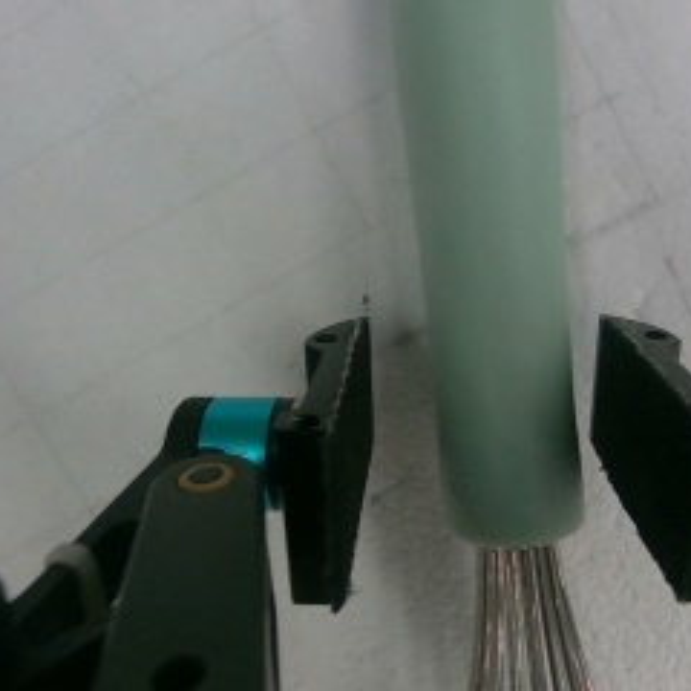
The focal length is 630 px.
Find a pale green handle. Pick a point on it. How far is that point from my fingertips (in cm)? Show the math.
Where the fingertips would meet: pixel (469, 381), depth ≈ 11.2 cm
Pale green handle: pixel (476, 44), depth ≈ 8.6 cm
Forward = object depth - fingertip depth = 8.6 - 11.2 = -2.6 cm
Right of the fingertips ≈ -0.1 cm
Down from the fingertips ≈ -4.8 cm
Total distance = √(forward² + right² + down²) = √((-2.6)² + (-0.1)² + (-4.8)²) = 5.5 cm
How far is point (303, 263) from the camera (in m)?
0.111
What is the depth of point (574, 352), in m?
0.115
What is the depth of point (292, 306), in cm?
11.2
